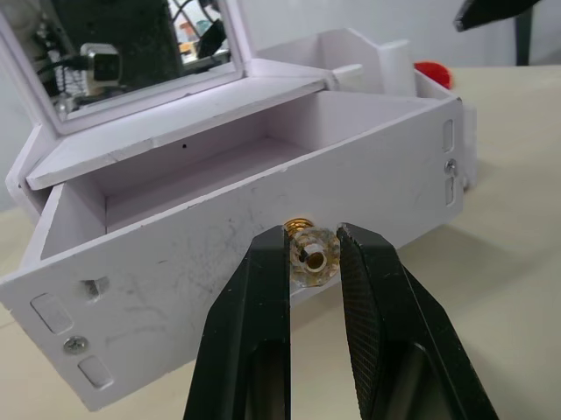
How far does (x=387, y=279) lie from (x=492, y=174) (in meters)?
0.26

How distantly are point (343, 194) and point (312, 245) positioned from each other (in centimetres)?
2.4

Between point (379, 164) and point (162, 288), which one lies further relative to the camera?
point (379, 164)

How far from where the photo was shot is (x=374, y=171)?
0.12 metres

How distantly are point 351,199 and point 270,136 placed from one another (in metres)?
0.19

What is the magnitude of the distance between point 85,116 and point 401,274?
11.03 inches

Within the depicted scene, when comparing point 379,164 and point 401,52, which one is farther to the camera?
point 401,52

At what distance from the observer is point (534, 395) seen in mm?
127

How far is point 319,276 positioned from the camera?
0.10m

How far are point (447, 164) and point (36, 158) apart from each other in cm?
20.1

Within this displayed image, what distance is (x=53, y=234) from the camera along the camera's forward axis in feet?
0.34

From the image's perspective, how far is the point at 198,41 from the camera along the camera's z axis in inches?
11.70

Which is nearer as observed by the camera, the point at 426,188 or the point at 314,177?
the point at 314,177

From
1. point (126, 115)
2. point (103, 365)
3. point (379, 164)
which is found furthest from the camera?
point (126, 115)

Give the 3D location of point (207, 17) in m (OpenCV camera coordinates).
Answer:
(-0.062, -0.164, 0.294)

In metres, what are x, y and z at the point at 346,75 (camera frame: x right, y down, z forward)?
(0.046, -0.092, 0.241)

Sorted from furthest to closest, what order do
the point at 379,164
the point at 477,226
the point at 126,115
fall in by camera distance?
the point at 126,115
the point at 477,226
the point at 379,164

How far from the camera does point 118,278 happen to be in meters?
0.09

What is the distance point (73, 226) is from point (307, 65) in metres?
0.32

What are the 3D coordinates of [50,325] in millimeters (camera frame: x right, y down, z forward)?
(-58, 30, 87)

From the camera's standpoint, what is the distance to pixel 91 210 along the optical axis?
0.610 ft

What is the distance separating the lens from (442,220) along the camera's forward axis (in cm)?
14.1

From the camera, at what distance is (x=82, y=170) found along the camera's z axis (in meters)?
0.15
